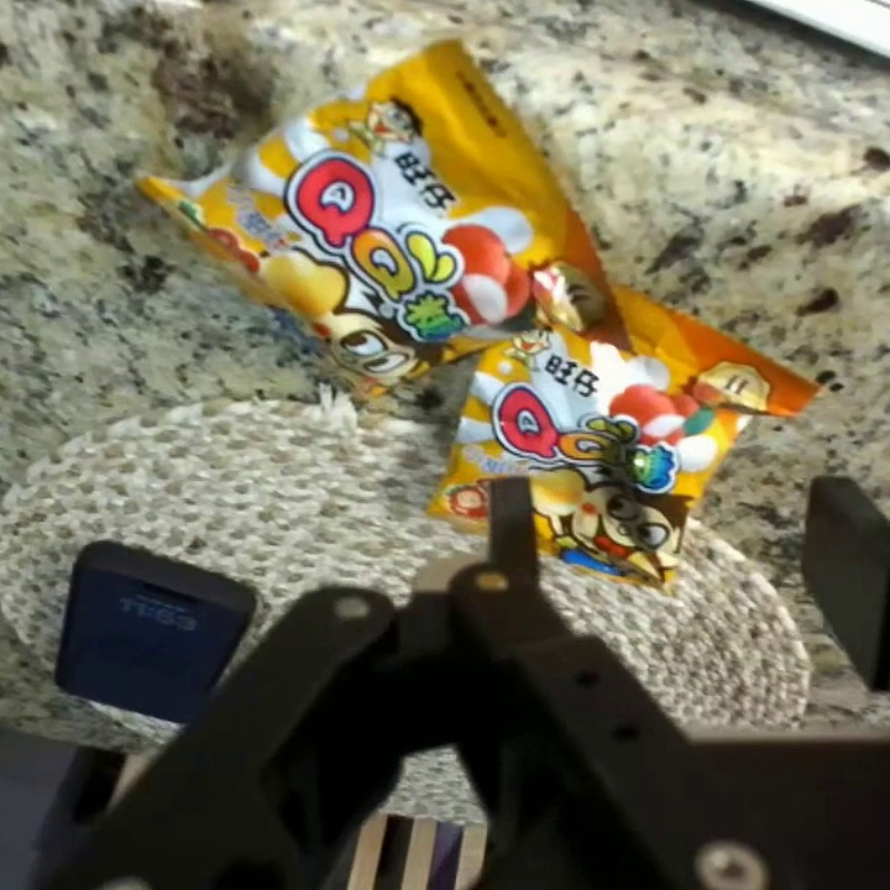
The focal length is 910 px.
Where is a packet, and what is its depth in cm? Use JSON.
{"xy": [388, 220], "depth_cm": 21.8}
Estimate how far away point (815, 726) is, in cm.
41.3
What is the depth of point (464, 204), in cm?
21.5
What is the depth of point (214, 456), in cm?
32.4
